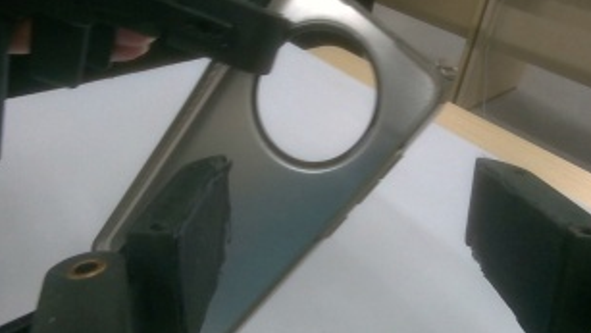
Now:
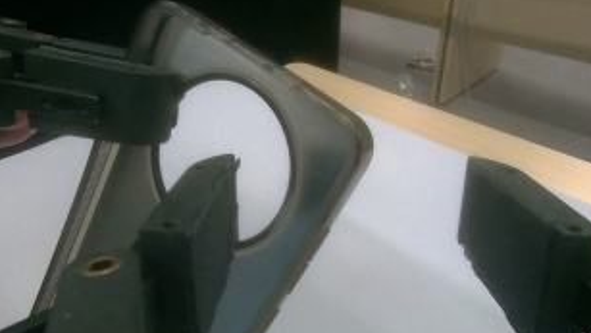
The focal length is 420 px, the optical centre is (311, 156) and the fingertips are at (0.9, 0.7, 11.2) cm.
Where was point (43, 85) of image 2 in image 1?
[191, 9]
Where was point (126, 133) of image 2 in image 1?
[243, 59]
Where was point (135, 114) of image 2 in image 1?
[253, 45]
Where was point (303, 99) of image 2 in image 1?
[398, 52]
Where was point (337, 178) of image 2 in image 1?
[414, 118]
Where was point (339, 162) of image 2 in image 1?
[418, 106]
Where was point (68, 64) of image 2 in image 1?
out of view
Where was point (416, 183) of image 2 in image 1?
[439, 171]
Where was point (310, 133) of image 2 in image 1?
[398, 80]
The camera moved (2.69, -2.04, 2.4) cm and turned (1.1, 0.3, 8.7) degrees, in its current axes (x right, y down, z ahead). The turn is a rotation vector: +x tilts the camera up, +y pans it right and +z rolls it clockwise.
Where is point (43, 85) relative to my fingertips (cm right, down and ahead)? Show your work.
In image 1: (191, 9)
Lens distortion: small
With the camera's turn undone = (191, 9) rotated by (-1.1, -0.3, -8.7) degrees = (169, 38)
Shift in x = 169 - 43 = 126 px
Pixels from centre = 169 - 311 = -142 px
Depth = (focal length * move right - pixels from centre * move ahead) / shift = (420 * 2.69 - (-142) * 2.4) / 126 = (1129.8 - (-340.8)) / 126 = 1470.6 / 126 = 11.7 cm
Right of the camera = (x - centre x) * depth / focal length = (43 - 311) * 11.7 / 420 = -7.5 cm
Down from the camera = (y - centre y) * depth / focal length = (85 - 156) * 11.7 / 420 = -2.0 cm
From the fingertips = (right, down, depth) - fingertips = (-7.5, -2.0, 11.7) - (0.9, 0.7, 11.2) = (-8.4, -2.7, 0.5) cm
Between the fingers? no
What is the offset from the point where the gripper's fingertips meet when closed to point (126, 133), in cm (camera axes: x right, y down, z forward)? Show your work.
In image 1: (243, 59)
Lens distortion: small
With the camera's turn undone = (243, 59) rotated by (-1.1, -0.3, -8.7) degrees = (228, 79)
Shift in x = 228 - 126 = 102 px
Pixels from centre = 228 - 311 = -83 px
Depth = (focal length * move right - pixels from centre * move ahead) / shift = (420 * 2.69 - (-83) * 2.4) / 102 = (1129.8 - (-199.2)) / 102 = 1329 / 102 = 13.0 cm
Right of the camera = (x - centre x) * depth / focal length = (126 - 311) * 13.0 / 420 = -5.7 cm
Down from the camera = (y - centre y) * depth / focal length = (133 - 156) * 13.0 / 420 = -0.7 cm
From the fingertips = (right, down, depth) - fingertips = (-5.7, -0.7, 13.0) - (0.9, 0.7, 11.2) = (-6.6, -1.4, 1.8) cm
Between the fingers? no
